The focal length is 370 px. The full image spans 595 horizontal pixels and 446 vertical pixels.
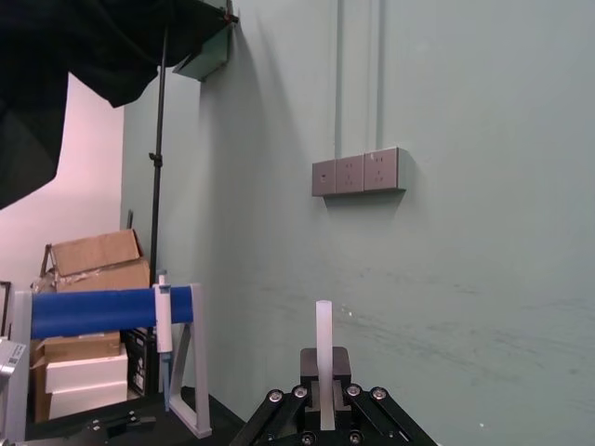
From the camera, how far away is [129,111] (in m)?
2.395

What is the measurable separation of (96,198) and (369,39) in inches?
85.11

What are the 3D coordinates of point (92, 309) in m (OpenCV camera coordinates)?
(-0.345, 0.134, 0.600)

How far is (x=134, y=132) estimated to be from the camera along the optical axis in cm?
230.0

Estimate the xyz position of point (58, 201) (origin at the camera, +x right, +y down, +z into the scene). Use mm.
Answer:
(-1523, -174, 2274)

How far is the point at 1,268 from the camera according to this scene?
2.123m

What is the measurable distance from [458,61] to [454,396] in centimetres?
63.7

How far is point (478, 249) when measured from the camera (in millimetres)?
659

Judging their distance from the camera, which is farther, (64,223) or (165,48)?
(64,223)

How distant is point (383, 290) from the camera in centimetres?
81.7

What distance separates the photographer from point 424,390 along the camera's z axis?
2.400 feet

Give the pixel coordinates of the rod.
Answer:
[323, 334]

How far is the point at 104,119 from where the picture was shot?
2.418 m

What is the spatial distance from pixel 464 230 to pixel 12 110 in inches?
53.27

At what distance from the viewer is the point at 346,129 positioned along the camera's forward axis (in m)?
0.914

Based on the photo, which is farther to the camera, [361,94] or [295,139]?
[295,139]

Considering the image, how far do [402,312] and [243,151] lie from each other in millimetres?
801

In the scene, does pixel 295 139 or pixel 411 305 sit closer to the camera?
pixel 411 305
